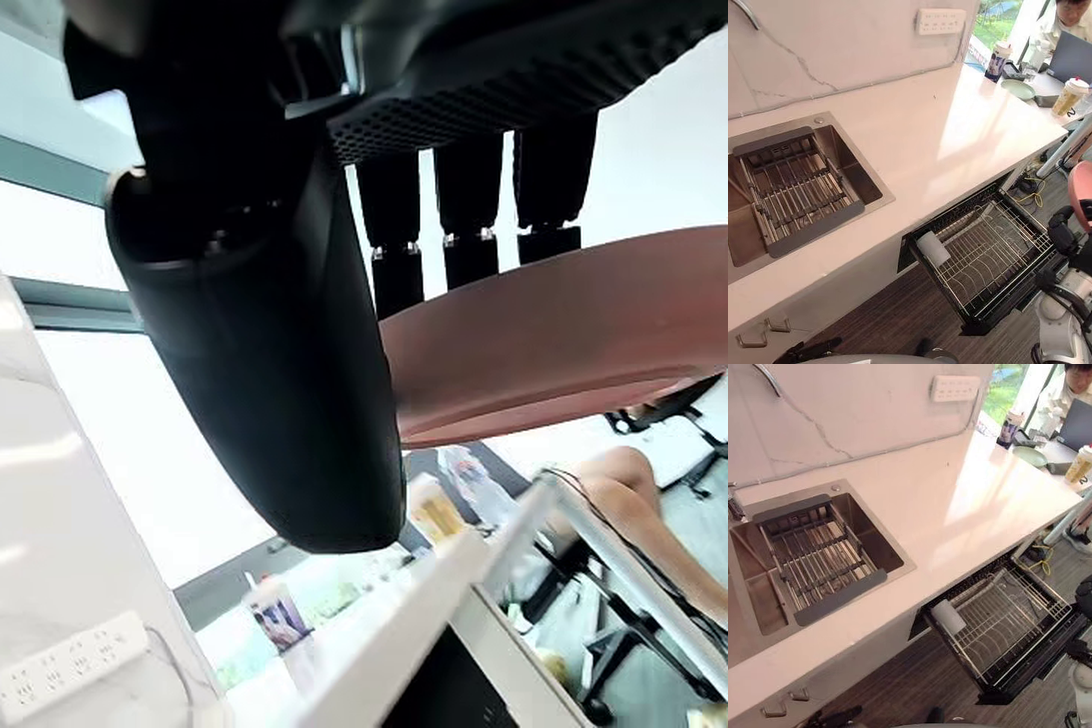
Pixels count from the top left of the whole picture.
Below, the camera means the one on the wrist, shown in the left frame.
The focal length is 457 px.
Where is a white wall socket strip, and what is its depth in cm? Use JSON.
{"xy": [70, 665], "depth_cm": 63.6}
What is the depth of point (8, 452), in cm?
76.6
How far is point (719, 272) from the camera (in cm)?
8.2
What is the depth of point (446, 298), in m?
0.09
